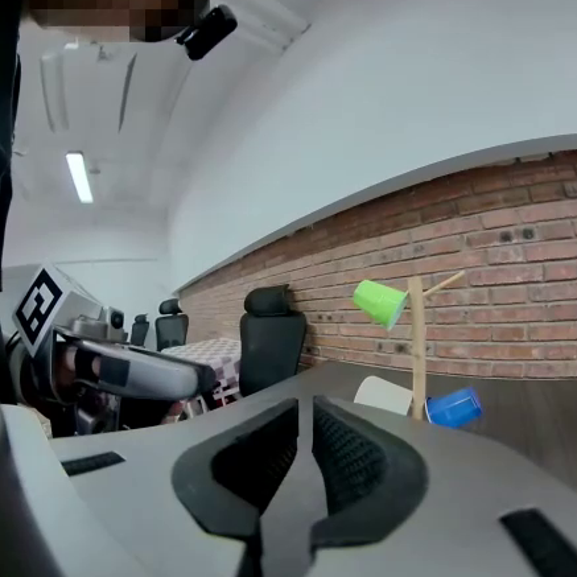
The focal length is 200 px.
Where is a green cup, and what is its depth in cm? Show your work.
Location: (378, 301)
Edge pixels: (355, 288), (400, 313)
Span in pixels = sqrt((400 - 355)^2 + (313 - 288)^2) = 51 px
Real span ≈ 8.5 cm
Distance = focal length * real span / span in pixels = 200 * 8.5 / 51 = 33.3 cm
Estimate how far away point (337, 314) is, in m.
0.941
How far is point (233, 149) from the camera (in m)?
1.331
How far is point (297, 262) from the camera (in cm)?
110.5
